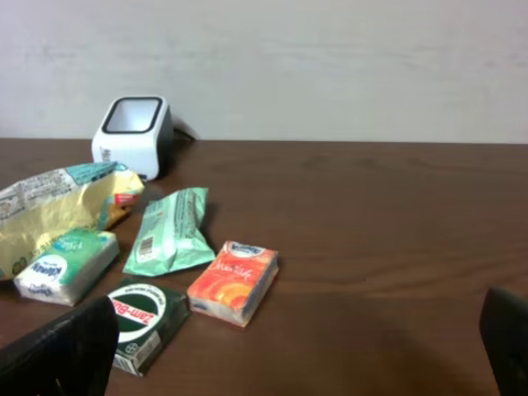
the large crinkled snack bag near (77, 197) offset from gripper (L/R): 22 cm left
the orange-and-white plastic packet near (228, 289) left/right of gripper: left
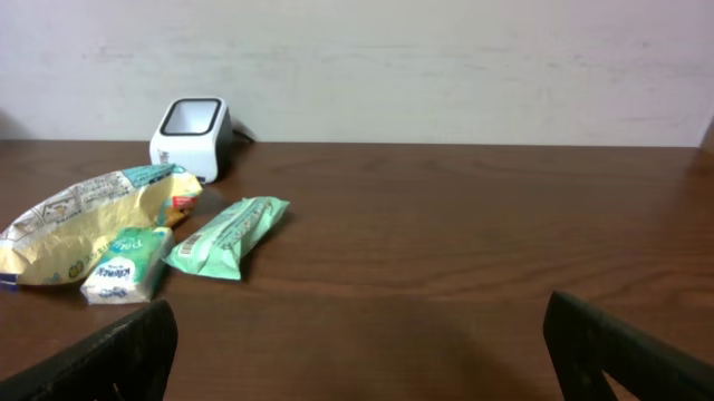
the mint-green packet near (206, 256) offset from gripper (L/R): 13 cm left
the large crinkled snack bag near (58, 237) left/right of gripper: left
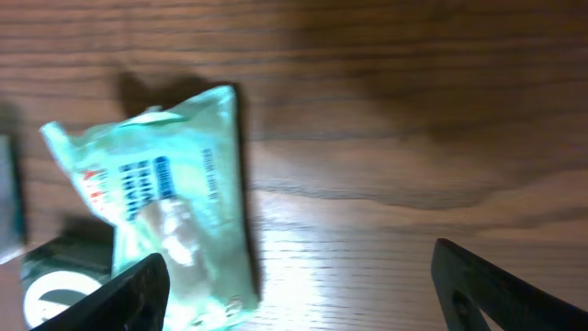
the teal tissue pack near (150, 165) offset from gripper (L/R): 6 cm left
